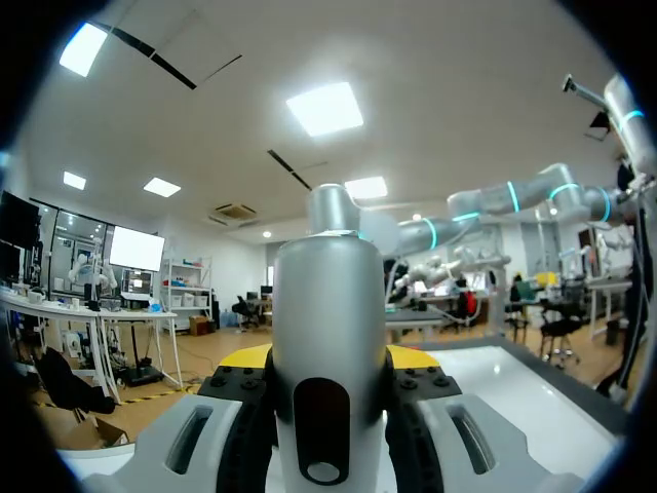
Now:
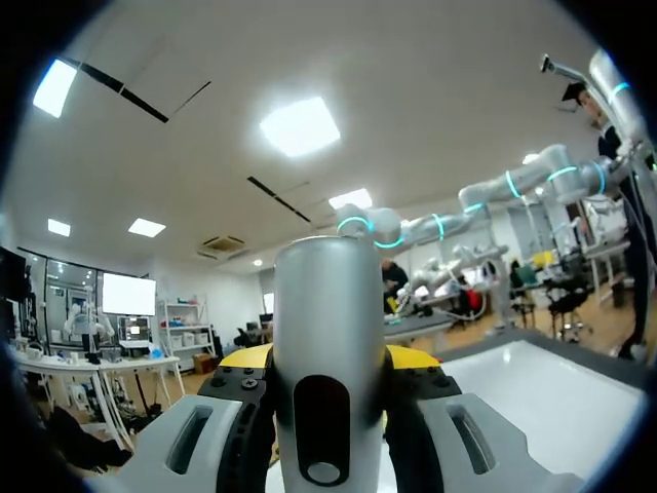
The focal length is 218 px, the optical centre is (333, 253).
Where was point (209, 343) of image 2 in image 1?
[208, 307]
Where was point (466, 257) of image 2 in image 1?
[467, 259]
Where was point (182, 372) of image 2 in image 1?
[177, 331]
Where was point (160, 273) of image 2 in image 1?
[170, 233]
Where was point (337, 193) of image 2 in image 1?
[354, 177]
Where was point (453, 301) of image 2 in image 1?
[451, 303]
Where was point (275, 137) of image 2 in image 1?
[300, 115]
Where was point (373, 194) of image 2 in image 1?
[389, 184]
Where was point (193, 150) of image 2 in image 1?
[218, 118]
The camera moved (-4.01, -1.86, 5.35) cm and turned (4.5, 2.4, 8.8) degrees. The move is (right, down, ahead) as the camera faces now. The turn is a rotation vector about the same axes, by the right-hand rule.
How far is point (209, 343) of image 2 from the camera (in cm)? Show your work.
Match in image 1: (208, 307)
Lens distortion: too large to triangulate
Depth by eye ≈ 388.8 cm
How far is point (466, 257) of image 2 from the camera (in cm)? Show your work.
Match in image 1: (467, 259)
Lens distortion: too large to triangulate
Depth by eye ≈ 142.2 cm
